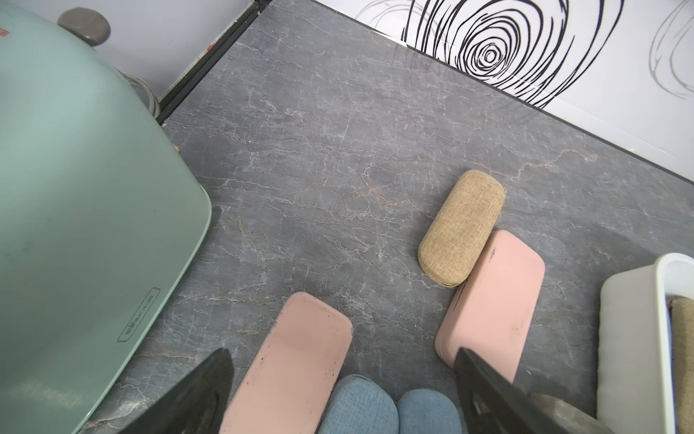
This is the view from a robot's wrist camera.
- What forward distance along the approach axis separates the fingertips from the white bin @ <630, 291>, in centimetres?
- 14.7 cm
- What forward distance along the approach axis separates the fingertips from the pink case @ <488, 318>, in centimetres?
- 11.5 cm
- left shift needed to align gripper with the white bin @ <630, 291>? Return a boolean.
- false
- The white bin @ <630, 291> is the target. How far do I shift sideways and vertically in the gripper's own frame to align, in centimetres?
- 32.2 cm right / 10.3 cm down
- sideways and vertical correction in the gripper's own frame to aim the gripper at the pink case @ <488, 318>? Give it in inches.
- 5.7 in right / 4.3 in down
